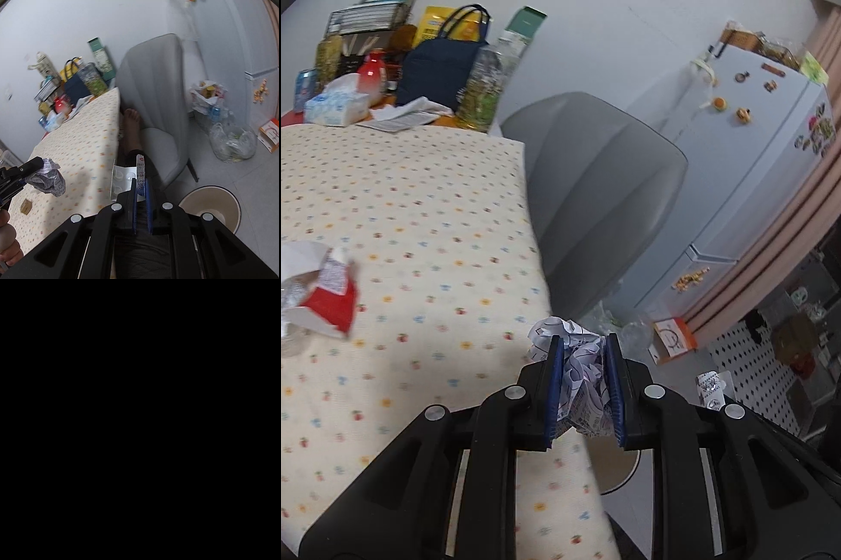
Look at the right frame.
The spot at pixel (580, 310) appears at a camera distance of 554 mm.
The crumpled printed paper ball @ (577, 374) appears at a camera distance of 115 mm.
The spot at pixel (700, 369) appears at a camera distance of 1331 mm.
The spot at pixel (606, 110) appears at a camera distance of 549 mm.
